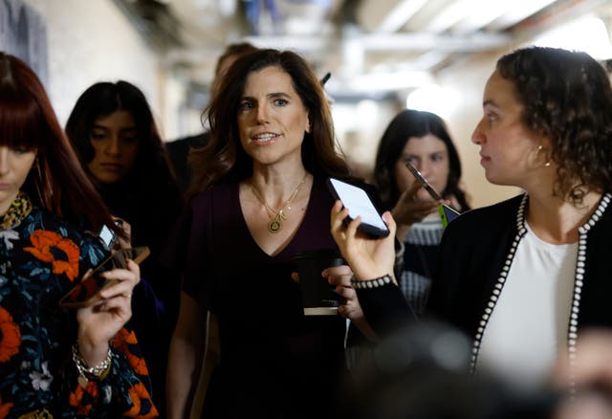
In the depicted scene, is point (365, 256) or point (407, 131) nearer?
point (365, 256)

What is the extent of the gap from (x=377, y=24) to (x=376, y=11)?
0.45 meters

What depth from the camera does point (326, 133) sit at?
5.25 feet

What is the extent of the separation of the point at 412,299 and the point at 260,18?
4.73 metres

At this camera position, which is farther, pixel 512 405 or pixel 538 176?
pixel 538 176

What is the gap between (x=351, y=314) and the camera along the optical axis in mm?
1240

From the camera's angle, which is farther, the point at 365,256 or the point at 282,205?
the point at 282,205

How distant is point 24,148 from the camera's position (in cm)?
103

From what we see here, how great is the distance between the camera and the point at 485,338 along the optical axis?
1081mm

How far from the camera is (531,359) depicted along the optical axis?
0.49 meters

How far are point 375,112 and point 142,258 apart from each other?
10109 millimetres

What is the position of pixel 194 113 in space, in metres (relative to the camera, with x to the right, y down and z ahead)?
(-1.93, -1.67, 10.16)

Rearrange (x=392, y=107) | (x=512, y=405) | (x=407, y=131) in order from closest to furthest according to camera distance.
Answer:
1. (x=512, y=405)
2. (x=407, y=131)
3. (x=392, y=107)

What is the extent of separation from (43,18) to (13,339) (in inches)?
82.0

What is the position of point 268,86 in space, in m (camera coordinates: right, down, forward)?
(-0.10, -0.32, 1.51)

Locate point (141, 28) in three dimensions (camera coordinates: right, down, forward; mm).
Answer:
(-1623, -1782, 5758)

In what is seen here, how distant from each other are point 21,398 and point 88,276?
0.23m

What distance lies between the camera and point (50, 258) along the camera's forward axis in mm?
1068

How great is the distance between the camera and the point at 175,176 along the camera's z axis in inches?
79.3

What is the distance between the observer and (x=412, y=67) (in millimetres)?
8711

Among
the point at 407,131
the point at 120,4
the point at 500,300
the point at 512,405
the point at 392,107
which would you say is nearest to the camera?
the point at 512,405

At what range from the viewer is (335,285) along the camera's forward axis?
1.20m

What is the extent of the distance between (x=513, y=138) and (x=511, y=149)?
0.02 meters
